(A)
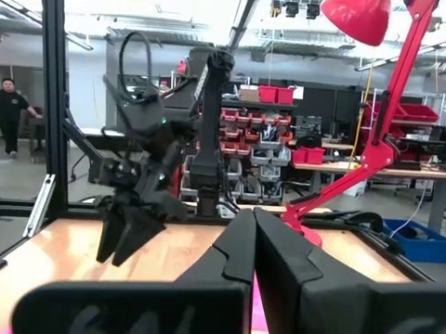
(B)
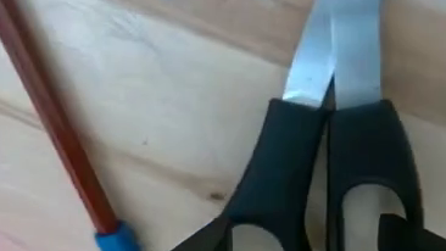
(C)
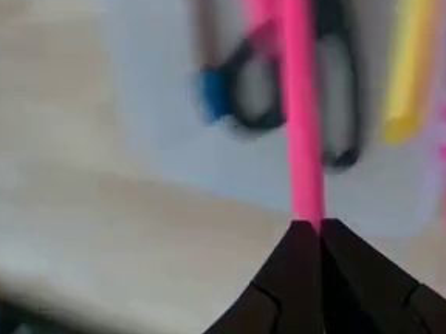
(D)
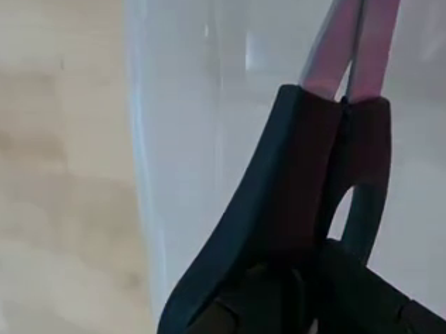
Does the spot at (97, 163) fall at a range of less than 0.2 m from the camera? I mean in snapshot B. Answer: Yes.
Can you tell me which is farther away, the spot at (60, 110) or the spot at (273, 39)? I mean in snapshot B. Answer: Farther: the spot at (60, 110)
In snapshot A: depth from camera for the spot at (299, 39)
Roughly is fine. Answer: Close to 4.7 m.
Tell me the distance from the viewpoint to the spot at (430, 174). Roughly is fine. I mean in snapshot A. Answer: Approximately 2.5 m.
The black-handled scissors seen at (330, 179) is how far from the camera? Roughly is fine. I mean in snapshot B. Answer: The depth is 0.1 m.
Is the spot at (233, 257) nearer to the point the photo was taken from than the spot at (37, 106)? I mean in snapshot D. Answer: Yes.
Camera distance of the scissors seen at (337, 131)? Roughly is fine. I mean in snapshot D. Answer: Maybe 0.1 m.
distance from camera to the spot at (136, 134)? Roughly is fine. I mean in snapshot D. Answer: Looks like 0.2 m.
